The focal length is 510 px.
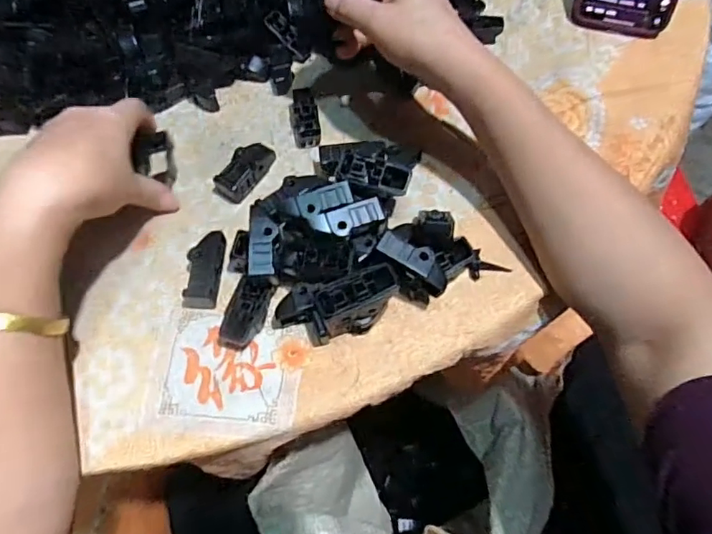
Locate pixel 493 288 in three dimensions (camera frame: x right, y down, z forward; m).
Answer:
(0.091, 0.013, 0.348)

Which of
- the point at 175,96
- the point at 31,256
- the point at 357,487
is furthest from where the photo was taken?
the point at 357,487

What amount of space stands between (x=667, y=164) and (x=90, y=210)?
0.412 metres

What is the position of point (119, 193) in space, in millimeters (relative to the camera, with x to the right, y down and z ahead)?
(-144, -46, 304)

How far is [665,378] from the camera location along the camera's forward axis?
316mm

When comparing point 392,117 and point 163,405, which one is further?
point 392,117

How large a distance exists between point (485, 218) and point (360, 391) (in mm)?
148

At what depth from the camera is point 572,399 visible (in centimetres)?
51.4

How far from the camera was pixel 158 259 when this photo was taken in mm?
355

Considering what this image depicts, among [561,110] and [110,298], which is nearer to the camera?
[110,298]

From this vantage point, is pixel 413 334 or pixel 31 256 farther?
pixel 413 334

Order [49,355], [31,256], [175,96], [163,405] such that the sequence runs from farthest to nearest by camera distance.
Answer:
[175,96] > [163,405] > [49,355] > [31,256]

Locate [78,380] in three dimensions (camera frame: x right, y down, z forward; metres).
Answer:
(-0.172, 0.069, 0.323)

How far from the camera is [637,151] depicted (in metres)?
0.381

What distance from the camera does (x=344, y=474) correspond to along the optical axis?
0.576m

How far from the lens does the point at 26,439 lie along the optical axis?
0.269 m

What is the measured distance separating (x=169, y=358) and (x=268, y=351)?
6.3cm

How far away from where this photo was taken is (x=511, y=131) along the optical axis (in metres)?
0.310

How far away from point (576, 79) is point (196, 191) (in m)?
0.319

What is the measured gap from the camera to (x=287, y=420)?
31.6 centimetres

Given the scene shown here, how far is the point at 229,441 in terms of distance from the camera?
0.312m

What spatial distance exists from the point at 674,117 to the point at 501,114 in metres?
0.176

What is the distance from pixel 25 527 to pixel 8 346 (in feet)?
0.285
